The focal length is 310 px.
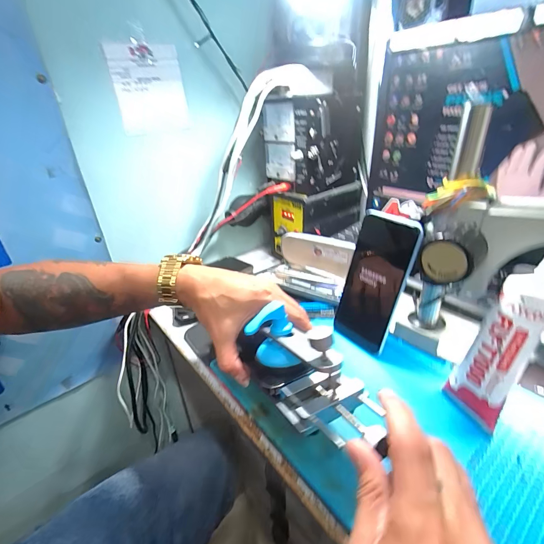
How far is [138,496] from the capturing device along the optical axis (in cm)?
43.4

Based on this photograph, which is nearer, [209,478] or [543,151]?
[543,151]

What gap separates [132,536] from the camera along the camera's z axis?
386 mm

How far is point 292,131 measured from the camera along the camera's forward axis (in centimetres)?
50.1

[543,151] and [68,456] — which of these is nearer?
[543,151]

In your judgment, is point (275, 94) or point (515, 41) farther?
point (275, 94)

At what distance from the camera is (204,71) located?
48.9 cm

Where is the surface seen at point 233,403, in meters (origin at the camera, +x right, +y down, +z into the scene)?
(-0.042, 0.145, 0.339)

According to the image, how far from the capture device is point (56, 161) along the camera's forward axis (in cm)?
40.0

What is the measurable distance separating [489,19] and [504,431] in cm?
44.2

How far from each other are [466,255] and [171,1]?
48.9 cm

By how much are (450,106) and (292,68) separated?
226 millimetres

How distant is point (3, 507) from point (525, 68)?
3.107ft

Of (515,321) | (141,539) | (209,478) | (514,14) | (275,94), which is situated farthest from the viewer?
(209,478)

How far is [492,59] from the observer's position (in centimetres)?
36.1

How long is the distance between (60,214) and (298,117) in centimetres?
37.4

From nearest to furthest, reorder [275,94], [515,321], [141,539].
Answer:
[515,321], [141,539], [275,94]

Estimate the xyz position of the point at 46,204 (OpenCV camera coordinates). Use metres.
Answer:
(-0.305, -0.092, 0.419)

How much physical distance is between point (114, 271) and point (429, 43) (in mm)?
487

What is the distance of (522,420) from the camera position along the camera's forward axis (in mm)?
299

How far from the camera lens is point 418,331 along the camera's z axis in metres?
0.382

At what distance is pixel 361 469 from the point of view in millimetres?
191

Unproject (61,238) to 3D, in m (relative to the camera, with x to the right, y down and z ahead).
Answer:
(-0.301, -0.048, 0.443)
